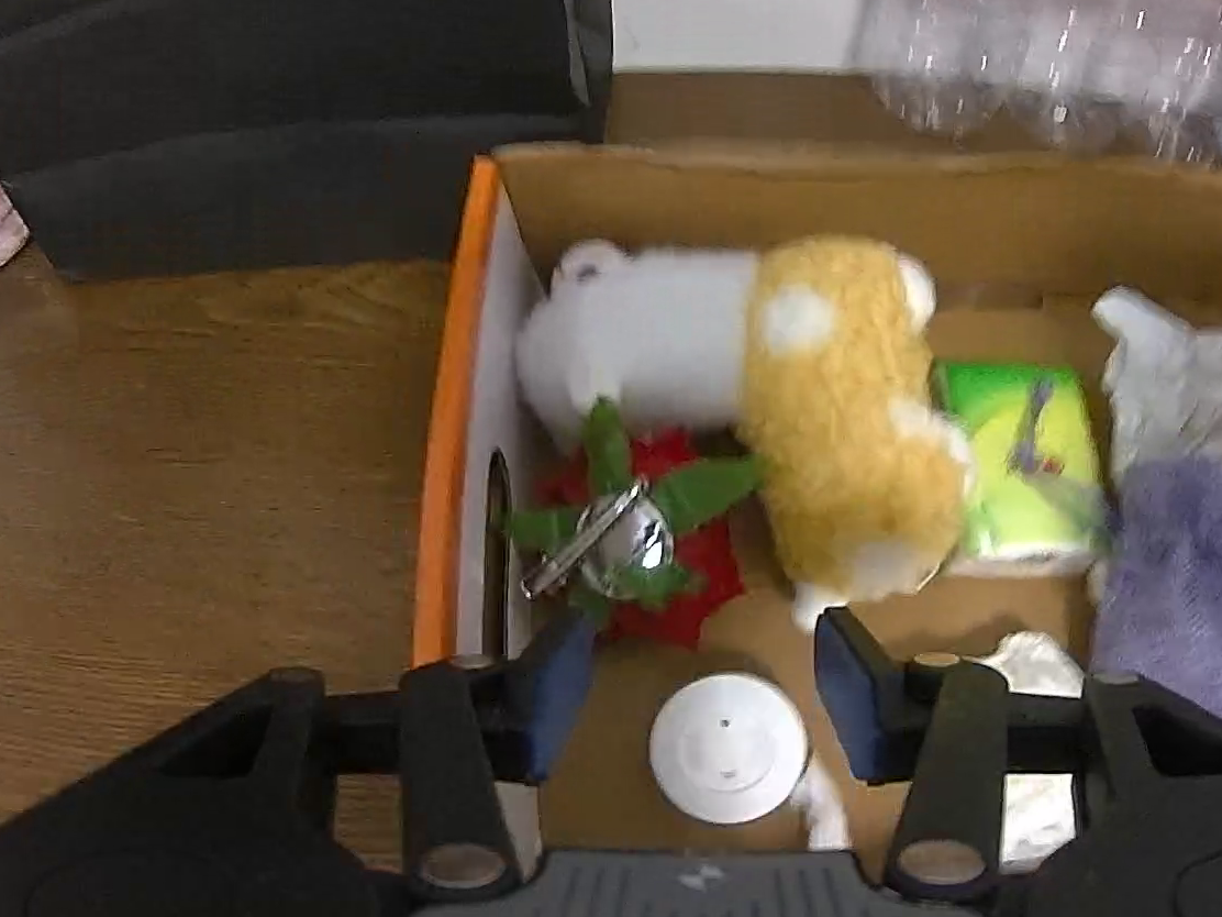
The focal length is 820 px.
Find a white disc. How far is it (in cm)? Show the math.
Location: (728, 746)
Edge pixels: (652, 774), (804, 723)
Apparent size = √((804 - 652)² + (774 - 723)²) = 160 px
True size ≈ 4.1 cm
Depth = focal length × true size / apparent size = 820 × 4.1 / 160 = 21.0 cm
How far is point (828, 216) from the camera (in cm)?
24.2
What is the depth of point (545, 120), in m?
0.238
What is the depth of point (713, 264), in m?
0.224
